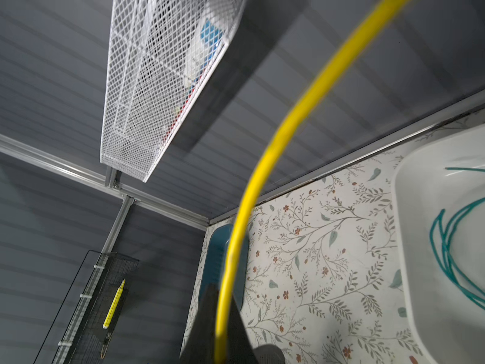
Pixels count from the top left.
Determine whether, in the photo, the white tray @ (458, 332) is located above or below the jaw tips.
The white tray @ (458, 332) appears below the jaw tips in the photo.
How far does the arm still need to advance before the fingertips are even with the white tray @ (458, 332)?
Looks like 6.5 cm.
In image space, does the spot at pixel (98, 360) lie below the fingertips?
Yes.
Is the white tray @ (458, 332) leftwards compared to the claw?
no
